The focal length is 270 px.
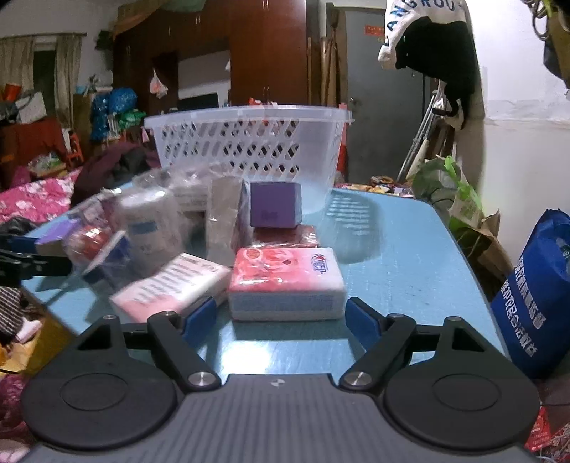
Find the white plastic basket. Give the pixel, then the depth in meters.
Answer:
[246, 142], 0.294 meters

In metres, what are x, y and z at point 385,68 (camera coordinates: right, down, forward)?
(0.471, -0.773, 0.966)

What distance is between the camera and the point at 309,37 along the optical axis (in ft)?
6.371

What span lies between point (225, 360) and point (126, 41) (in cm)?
401.8

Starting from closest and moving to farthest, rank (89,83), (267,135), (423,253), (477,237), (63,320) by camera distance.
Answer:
(63,320) < (423,253) < (267,135) < (477,237) < (89,83)

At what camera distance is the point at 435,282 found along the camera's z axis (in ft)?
0.662

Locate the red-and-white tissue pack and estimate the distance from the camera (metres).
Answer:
(285,281), 0.162 metres

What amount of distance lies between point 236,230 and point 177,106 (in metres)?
3.400

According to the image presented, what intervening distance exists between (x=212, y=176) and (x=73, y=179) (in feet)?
6.023

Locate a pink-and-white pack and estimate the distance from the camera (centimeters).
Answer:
(171, 285), 15.6 centimeters

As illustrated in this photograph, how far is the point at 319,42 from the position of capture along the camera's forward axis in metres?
2.189

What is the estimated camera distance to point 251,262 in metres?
0.180

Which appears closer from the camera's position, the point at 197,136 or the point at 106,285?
the point at 106,285

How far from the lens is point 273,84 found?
2200mm

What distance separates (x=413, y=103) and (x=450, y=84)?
1.519m

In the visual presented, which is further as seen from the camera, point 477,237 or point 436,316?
point 477,237

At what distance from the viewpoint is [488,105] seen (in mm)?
739

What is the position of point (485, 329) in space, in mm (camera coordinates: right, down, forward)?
(150, 68, 145)

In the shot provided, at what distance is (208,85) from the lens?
2854 millimetres

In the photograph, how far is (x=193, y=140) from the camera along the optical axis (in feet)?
1.027
